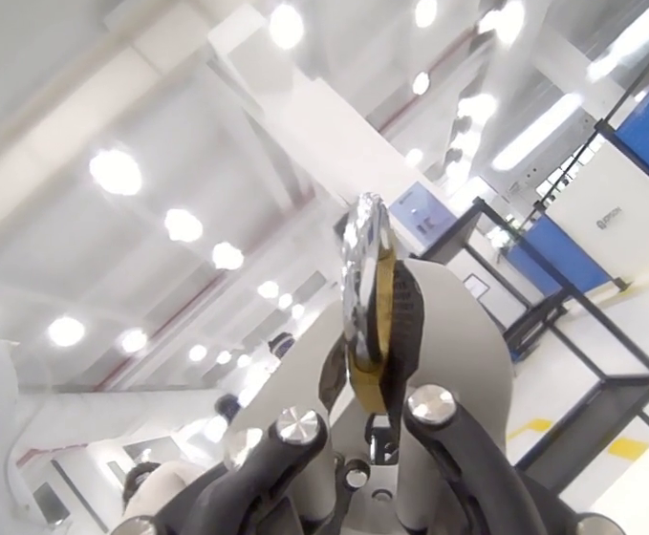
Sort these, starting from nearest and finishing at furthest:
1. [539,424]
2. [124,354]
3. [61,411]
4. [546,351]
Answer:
1. [539,424]
2. [546,351]
3. [61,411]
4. [124,354]

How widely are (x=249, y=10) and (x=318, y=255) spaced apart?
12.178 ft

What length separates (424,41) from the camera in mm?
5433

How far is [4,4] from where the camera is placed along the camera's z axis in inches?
126.94

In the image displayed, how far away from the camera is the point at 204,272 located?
6108 millimetres

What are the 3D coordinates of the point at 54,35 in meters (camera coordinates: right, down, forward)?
(-1.947, -1.682, 3.571)

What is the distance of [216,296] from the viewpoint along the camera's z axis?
632.2 centimetres

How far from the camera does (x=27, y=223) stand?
408.3 centimetres

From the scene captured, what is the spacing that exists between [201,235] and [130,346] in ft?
5.947

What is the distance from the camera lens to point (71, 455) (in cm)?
530.4

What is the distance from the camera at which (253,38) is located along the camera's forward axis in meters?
3.709

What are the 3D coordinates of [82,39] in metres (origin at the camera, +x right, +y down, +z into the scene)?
(-1.819, -1.725, 3.719)

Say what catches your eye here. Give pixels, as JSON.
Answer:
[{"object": "brass key", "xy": [368, 383]}]

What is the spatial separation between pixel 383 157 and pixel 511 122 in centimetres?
332.6

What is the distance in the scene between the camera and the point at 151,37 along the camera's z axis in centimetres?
371.6

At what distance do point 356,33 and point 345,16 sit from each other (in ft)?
0.831

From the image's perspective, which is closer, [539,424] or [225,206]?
[539,424]

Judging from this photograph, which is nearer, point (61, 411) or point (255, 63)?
point (255, 63)
